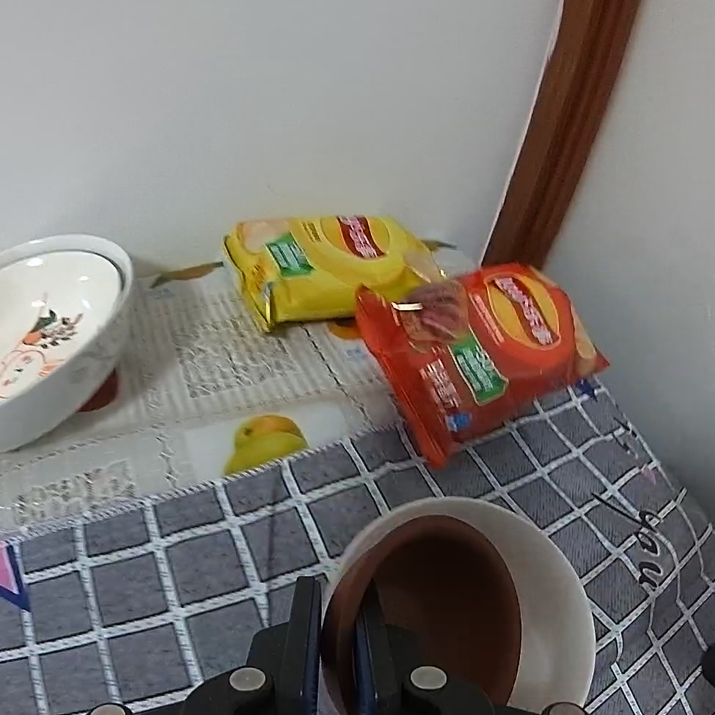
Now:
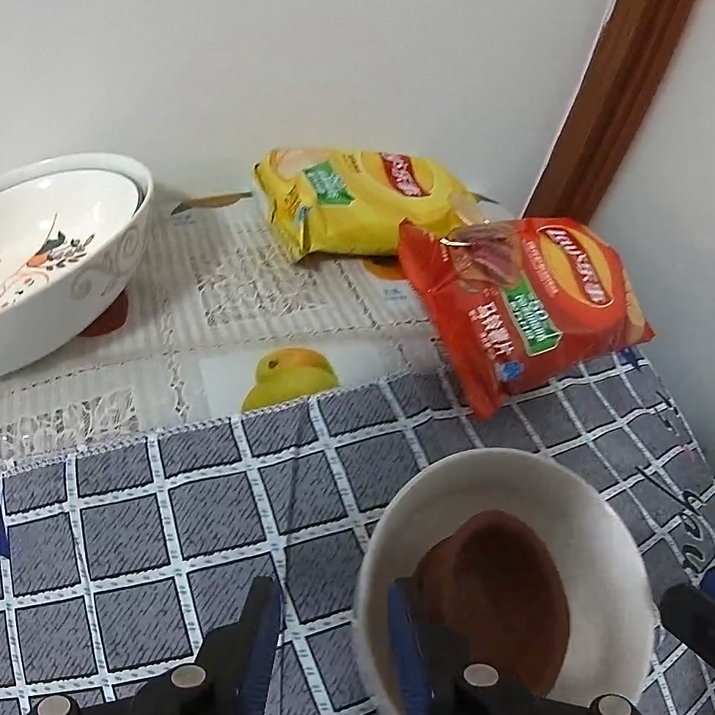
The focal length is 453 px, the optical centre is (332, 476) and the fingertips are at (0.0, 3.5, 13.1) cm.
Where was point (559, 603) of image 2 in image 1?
[513, 623]
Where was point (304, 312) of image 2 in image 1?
[275, 379]
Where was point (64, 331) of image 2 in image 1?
[64, 409]
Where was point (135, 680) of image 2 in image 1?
[147, 709]
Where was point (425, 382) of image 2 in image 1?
[385, 437]
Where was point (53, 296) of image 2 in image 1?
[53, 382]
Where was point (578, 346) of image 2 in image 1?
[527, 388]
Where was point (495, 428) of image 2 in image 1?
[450, 473]
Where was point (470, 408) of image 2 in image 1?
[425, 457]
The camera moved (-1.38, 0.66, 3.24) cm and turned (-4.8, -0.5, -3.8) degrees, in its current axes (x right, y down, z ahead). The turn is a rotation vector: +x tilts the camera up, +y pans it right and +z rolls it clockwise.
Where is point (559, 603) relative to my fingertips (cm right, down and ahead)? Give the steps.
Same point in image 1: (513, 623)
Lens distortion: too large to triangulate
Depth by eye ≈ 15.0 cm
Right of the camera ≈ 8.5 cm
Down from the camera ≈ 4.7 cm
Offset = (right, down, depth) - fingertips = (8.5, 4.7, 15.0) - (0.0, 3.5, 13.1) = (8.5, 1.2, 1.9) cm
Between the fingers? no
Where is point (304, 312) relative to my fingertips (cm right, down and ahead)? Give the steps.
Same point in image 1: (275, 379)
Lens distortion: too large to triangulate
Depth by eye ≈ 26.2 cm
Right of the camera ≈ -1.7 cm
Down from the camera ≈ -10.0 cm
Offset = (right, down, depth) - fingertips = (-1.7, -10.0, 26.2) - (0.0, 3.5, 13.1) = (-1.7, -13.5, 13.1) cm
Between the fingers? no
